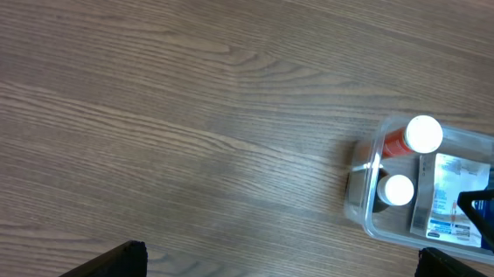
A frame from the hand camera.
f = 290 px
Question: How far in front of the tool tip does the white cap at (x=395, y=186) sit along the approach axis, ignoring sideways offset?
A) 16.3 cm
B) 24.0 cm
Answer: A) 16.3 cm

Question: In gripper-forward terms, how far away is the container at (x=465, y=144) from the tips?
A) 12.6 cm
B) 6.7 cm
C) 44.0 cm
D) 23.5 cm
Answer: D) 23.5 cm

Question: Is it a move to the right to line the TCP up with the white cap at (x=395, y=186)?
A) No
B) Yes
Answer: B) Yes

Question: Does the end effector have to travel left to line up with the container at (x=465, y=144)?
A) No
B) Yes
Answer: A) No

